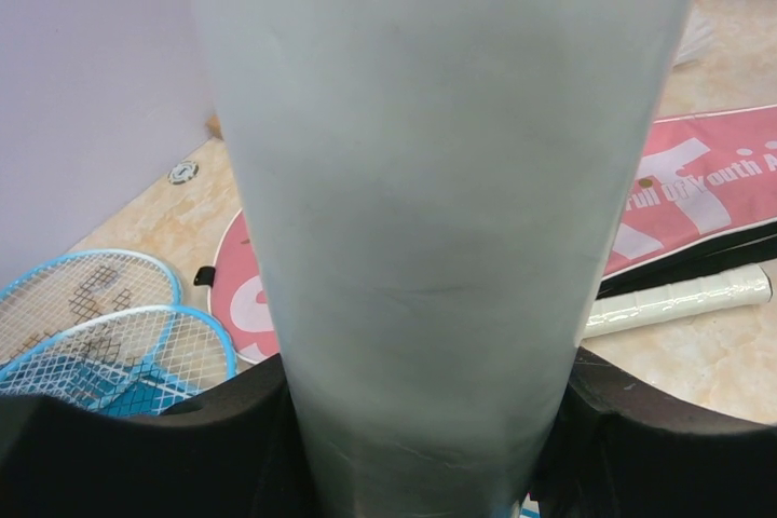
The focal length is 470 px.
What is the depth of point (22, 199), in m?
0.497
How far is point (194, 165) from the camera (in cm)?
60.2
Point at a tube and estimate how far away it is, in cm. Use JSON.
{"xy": [435, 123], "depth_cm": 5.0}
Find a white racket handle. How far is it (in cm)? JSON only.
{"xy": [734, 288], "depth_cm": 34.1}
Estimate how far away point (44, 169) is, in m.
0.503
